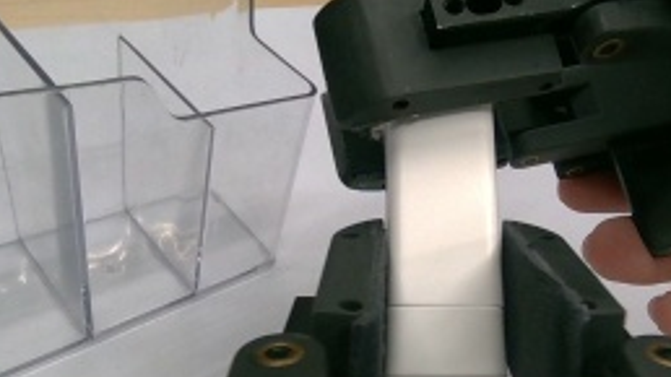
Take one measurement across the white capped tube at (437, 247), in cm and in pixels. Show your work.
Physical span: about 1.8 cm
Endpoints: (391, 248), (500, 246)
Span in pixels = sqrt((500 - 391)^2 + (248 - 246)^2) = 109 px
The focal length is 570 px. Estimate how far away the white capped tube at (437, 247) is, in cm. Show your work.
Depth = focal length * physical span / span in pixels = 570 * 1.8 / 109 = 9.4 cm
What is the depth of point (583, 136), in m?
0.135
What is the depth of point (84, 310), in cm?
18.6
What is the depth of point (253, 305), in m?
0.231
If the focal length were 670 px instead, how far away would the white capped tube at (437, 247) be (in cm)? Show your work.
Depth = focal length * physical span / span in pixels = 670 * 1.8 / 109 = 11.1 cm
